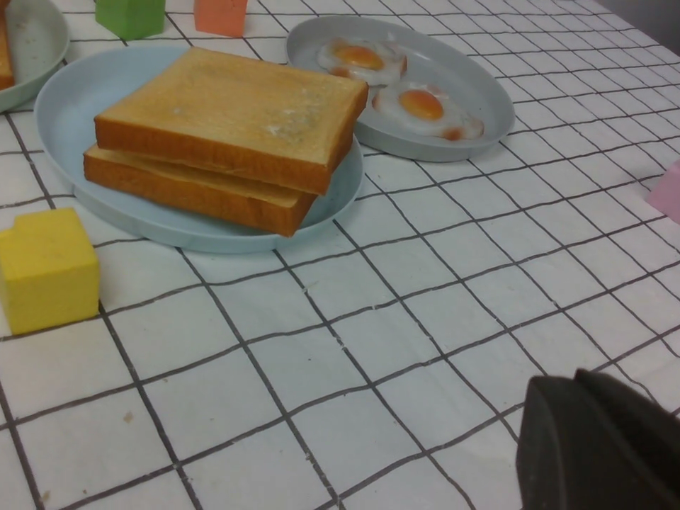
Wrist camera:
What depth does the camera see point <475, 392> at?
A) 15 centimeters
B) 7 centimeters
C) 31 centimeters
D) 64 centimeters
C
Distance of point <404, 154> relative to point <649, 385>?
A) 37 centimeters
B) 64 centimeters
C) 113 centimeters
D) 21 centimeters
D
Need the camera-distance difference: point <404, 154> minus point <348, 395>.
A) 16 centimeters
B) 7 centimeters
A
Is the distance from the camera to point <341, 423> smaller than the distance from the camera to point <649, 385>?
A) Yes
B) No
A
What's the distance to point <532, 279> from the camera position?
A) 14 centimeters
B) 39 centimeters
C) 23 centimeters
B
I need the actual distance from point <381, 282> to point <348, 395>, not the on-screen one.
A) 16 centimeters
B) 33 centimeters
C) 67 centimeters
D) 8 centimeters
D
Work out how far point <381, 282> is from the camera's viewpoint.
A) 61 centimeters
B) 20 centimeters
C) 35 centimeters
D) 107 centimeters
C
